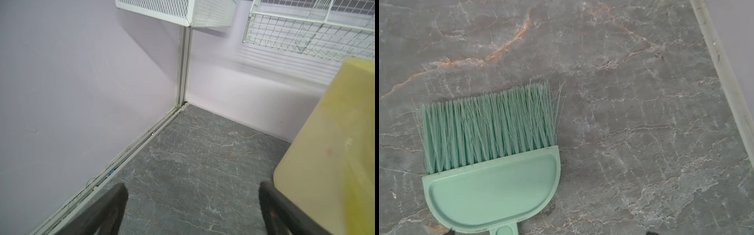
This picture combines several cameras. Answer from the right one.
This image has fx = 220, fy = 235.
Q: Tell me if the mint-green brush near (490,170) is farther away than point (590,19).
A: no
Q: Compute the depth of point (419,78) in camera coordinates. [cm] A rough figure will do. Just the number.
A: 22
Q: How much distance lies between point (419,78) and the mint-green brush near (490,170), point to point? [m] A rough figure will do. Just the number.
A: 0.12
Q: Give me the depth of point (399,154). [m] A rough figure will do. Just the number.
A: 0.19
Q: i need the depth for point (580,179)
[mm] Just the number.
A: 209
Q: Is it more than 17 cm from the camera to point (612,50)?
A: yes
